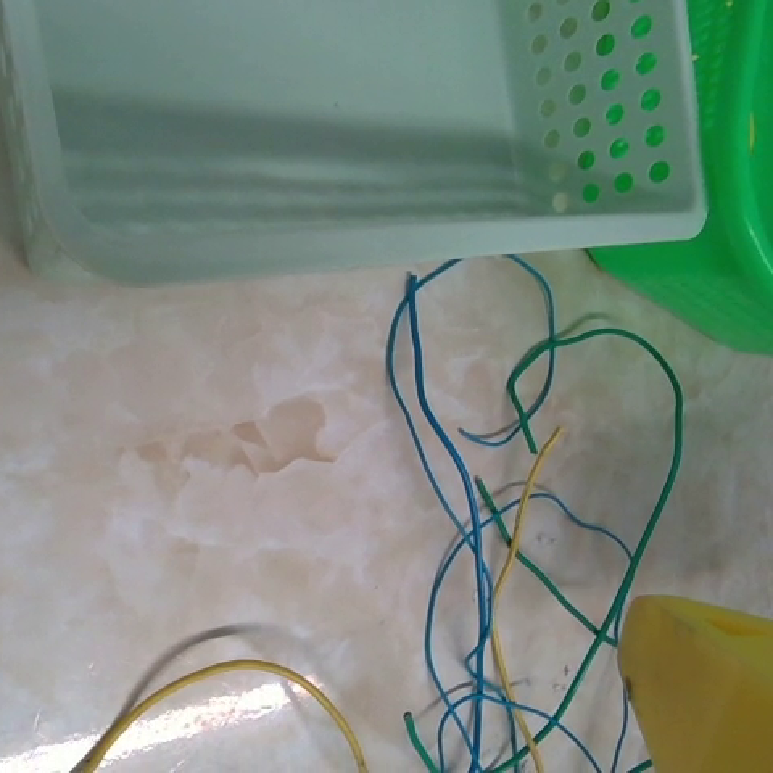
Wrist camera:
**Operator check: the green basket at (754,293) left or right of TCP? Tell me briefly.**
Hmm, right.

**How far must the end effector move forward until its tips are level with the green basket at (754,293), in millimeters? No need to be exact. Tell me briefly.**
185mm ahead.

**How far off is the white basket at (195,137) from the fingertips in each gripper direction, in millimeters? No need to be exact. Answer in a sentence.**
Head 40mm left, 55mm up and 173mm forward.

